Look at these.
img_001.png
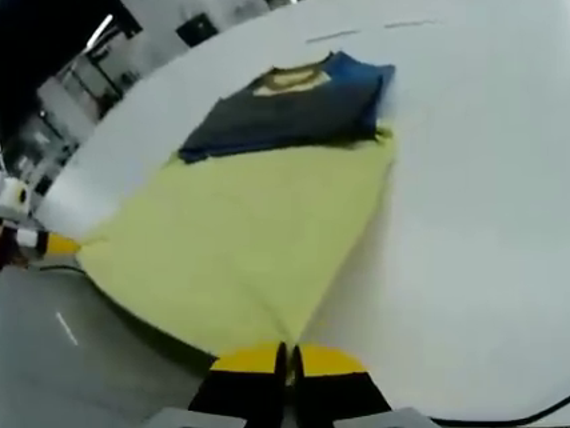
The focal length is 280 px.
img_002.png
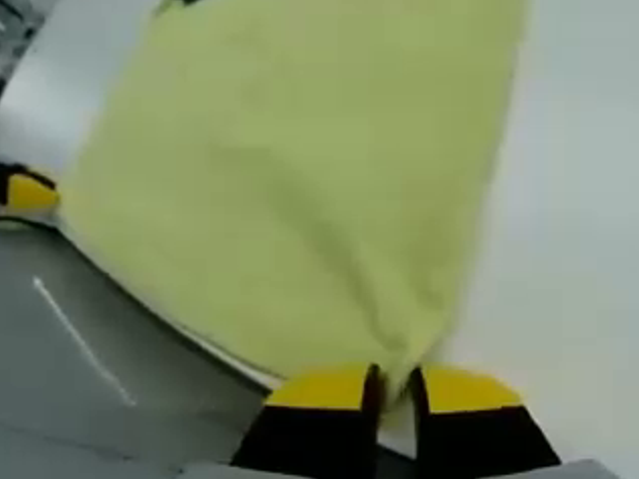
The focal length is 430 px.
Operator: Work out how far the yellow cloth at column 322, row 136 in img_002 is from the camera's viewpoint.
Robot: 17.8 cm
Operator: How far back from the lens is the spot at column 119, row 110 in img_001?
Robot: 134.8 cm
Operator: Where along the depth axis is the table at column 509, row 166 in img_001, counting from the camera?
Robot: 17.5 cm
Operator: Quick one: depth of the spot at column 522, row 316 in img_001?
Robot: 11.7 cm
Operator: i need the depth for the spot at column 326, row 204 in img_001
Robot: 21.4 cm
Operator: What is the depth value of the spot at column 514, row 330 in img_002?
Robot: 11.1 cm
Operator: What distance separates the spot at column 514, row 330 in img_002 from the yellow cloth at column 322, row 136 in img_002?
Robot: 11.1 cm
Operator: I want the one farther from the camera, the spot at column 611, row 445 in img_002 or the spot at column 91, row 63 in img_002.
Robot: The spot at column 91, row 63 in img_002
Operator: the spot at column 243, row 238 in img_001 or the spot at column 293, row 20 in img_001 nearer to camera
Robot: The spot at column 243, row 238 in img_001
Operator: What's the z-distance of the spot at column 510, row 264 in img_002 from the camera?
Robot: 11.7 cm
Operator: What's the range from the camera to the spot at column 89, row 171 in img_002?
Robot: 32.8 cm
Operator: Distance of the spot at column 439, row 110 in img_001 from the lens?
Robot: 24.5 cm
